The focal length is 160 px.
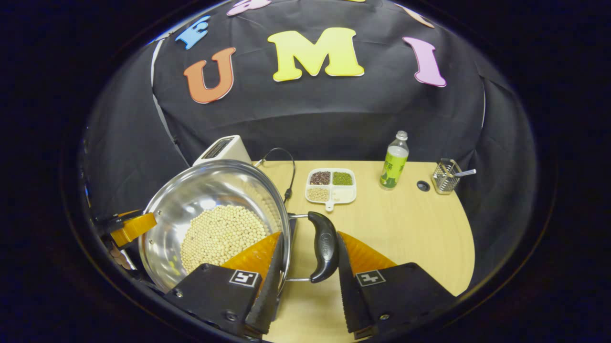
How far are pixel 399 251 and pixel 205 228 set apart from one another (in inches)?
16.58

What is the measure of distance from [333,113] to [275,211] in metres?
0.539

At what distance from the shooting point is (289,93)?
21.23 inches

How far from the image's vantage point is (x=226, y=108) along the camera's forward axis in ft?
1.834

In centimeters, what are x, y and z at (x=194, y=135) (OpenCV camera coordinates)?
(-60.5, -24.3, 63.5)

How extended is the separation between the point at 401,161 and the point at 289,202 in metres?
0.353

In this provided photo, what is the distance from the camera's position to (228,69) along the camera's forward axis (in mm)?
427

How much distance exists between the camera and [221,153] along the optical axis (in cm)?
43.8

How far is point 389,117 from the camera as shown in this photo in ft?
1.768

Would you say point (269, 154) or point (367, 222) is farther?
point (269, 154)

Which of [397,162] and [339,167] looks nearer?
[397,162]

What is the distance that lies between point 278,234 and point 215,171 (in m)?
0.167

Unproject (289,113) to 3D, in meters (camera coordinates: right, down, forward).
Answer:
(-0.071, -0.294, 0.594)

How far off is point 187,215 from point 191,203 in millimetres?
29

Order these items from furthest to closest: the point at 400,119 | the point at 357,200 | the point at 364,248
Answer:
the point at 400,119 → the point at 357,200 → the point at 364,248

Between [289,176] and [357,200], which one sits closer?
[357,200]

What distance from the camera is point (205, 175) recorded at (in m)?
0.225

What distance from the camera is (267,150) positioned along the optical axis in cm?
73.3

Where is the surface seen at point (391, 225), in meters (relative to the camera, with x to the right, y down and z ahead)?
(0.228, 0.154, 0.352)

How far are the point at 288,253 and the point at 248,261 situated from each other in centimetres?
4.0

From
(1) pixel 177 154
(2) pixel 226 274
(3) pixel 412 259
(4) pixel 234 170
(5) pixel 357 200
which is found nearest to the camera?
(2) pixel 226 274

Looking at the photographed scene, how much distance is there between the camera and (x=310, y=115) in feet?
1.937

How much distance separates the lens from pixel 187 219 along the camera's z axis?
0.208 meters
